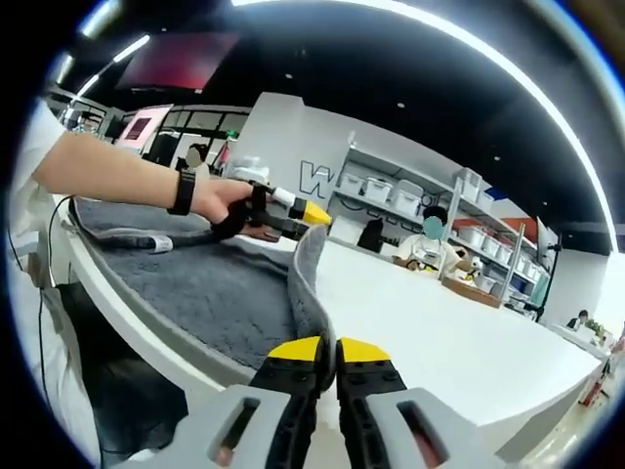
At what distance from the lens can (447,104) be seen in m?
1.696

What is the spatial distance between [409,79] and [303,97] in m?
1.688

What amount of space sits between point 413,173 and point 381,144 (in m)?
0.880

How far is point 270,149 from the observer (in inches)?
109.30

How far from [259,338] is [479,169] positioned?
12.346 feet

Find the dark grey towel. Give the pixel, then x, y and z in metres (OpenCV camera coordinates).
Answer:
(205, 288), at (-0.113, 0.043, 0.169)

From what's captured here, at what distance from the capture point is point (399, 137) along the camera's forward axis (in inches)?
108.76

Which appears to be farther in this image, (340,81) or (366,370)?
(340,81)

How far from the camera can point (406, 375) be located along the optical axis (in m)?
0.140

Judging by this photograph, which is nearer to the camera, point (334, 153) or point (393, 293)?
point (393, 293)

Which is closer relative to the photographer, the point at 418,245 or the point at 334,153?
the point at 418,245

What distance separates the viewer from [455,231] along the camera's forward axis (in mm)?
2628

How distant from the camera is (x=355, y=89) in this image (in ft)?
6.993

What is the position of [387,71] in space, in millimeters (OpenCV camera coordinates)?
(703, -1928, 1632)

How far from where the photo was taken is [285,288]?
0.251m

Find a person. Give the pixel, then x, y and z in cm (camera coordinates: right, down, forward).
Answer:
(430, 234), at (88.2, -7.1, 156.4)

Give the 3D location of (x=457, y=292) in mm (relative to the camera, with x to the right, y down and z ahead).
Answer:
(666, 246, 857)

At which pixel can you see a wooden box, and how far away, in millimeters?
[467,289], 819 millimeters

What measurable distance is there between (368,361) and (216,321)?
11.1 cm

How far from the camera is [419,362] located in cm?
16.4

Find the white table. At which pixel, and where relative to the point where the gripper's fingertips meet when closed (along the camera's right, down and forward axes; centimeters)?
(430, 322), offset (16.7, 7.9, 17.0)
